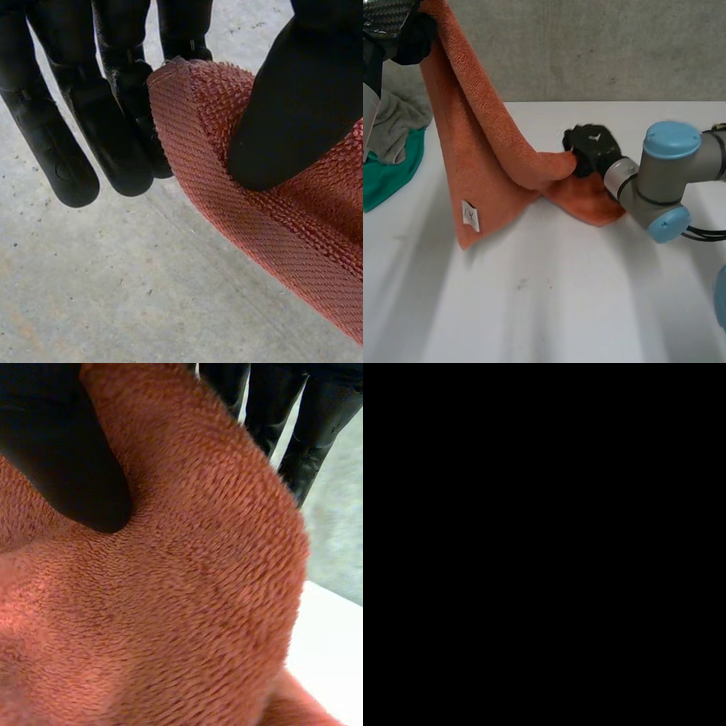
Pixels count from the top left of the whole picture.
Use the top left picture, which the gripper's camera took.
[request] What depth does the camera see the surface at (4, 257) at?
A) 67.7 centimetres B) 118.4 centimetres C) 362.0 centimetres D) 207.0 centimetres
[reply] A
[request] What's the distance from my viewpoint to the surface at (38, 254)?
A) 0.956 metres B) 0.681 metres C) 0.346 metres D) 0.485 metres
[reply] B
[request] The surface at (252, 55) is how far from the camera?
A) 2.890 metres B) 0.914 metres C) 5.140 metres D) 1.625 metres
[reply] B
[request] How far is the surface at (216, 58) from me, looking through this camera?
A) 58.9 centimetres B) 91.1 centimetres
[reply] B
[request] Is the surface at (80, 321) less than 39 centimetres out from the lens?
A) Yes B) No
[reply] B
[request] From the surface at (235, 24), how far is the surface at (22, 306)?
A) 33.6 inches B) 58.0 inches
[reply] A
